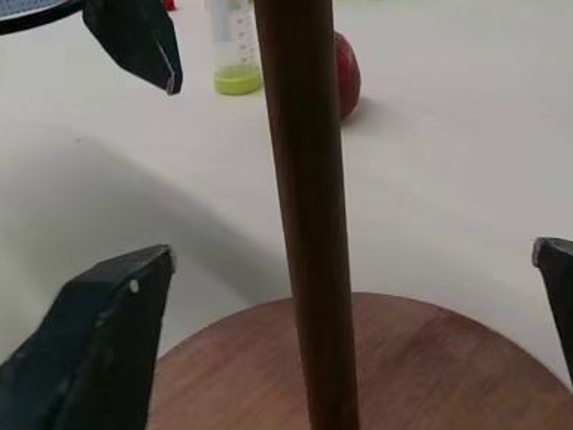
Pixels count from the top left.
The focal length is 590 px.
the pole located at [304, 164] z distance from camera:
9 centimetres
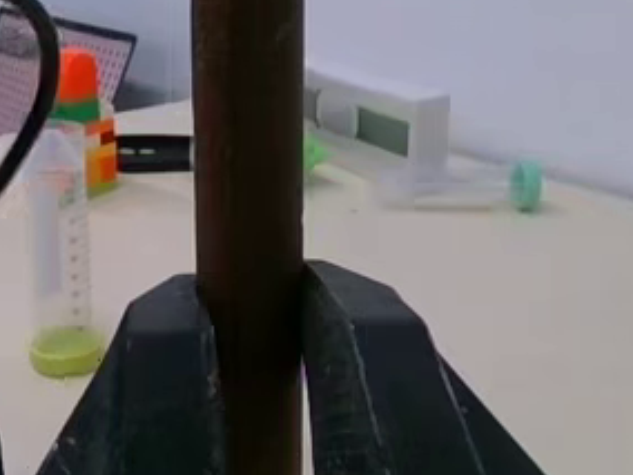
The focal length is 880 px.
point [609, 206] z distance from camera:
69 centimetres
